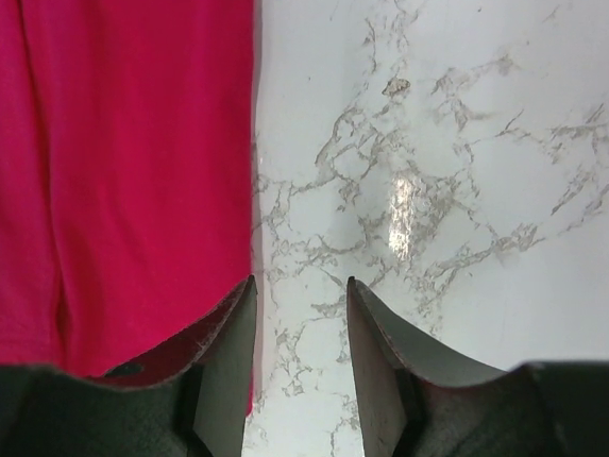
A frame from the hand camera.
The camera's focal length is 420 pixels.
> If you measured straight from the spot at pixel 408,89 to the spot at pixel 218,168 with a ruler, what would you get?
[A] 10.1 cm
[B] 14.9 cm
A
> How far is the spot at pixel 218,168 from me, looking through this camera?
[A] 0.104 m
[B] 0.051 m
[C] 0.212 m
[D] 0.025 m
C
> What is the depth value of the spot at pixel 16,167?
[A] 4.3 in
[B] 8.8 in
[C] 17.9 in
B
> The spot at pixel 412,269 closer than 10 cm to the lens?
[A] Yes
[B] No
B
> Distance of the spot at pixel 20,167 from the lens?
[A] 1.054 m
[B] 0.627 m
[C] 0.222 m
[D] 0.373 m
C
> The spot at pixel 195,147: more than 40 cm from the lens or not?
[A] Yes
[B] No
B
